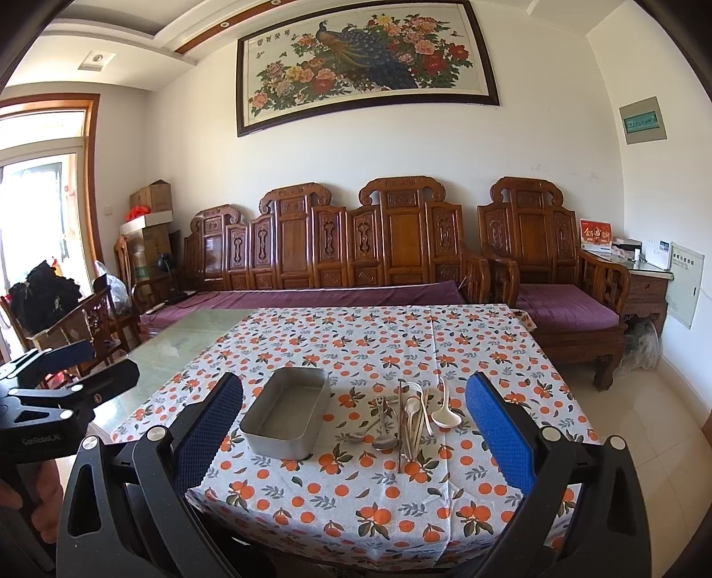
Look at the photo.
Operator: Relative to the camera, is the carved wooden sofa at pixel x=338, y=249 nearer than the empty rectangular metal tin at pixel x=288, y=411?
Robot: no
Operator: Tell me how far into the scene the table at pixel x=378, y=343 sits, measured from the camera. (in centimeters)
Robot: 74.9 centimeters
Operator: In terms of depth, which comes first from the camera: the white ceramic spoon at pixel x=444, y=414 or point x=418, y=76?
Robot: the white ceramic spoon at pixel x=444, y=414
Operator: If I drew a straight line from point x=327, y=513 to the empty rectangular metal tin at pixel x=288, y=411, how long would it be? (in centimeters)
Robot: 24.7 centimeters
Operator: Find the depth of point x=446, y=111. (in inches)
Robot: 52.4 inches
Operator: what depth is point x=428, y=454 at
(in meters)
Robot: 0.379 meters
